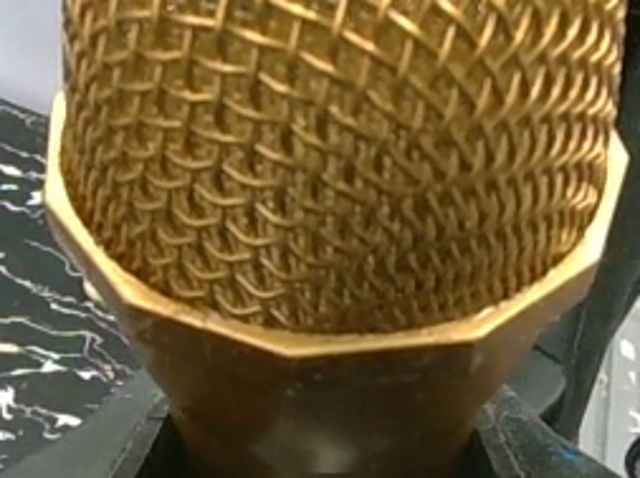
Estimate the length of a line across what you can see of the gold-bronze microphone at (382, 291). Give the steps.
Real size ≈ 3.7 cm
Edges: (82, 267), (564, 306)
Size in pixels = √((564 - 82)² + (306 - 267)²) = 484 px
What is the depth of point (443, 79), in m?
0.062
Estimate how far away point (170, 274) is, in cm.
7.2
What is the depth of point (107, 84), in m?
0.067
